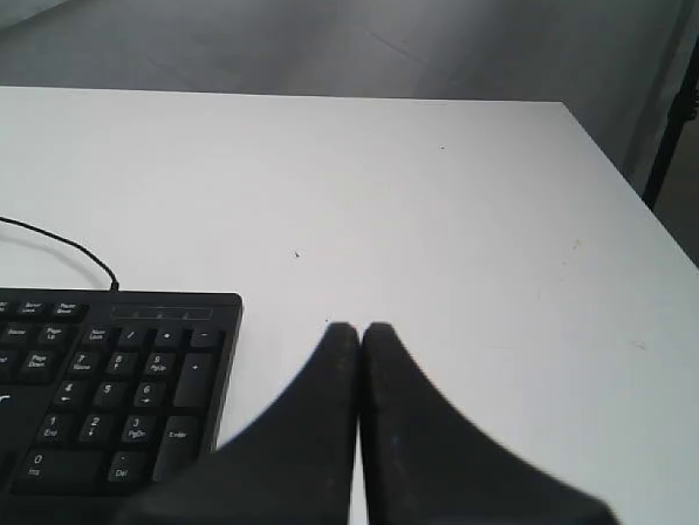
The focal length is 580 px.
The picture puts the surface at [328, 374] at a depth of 9.3 centimetres.
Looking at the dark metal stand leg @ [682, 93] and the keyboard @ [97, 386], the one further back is the dark metal stand leg.
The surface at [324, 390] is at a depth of 8.8 centimetres.
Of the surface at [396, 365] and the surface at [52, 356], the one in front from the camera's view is the surface at [396, 365].
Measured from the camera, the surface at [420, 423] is 7.8 centimetres away.
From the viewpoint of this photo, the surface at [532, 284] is 41.9 centimetres away.
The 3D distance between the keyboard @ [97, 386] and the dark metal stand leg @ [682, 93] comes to 91.2 centimetres.
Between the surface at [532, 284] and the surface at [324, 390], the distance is 35.8 centimetres.
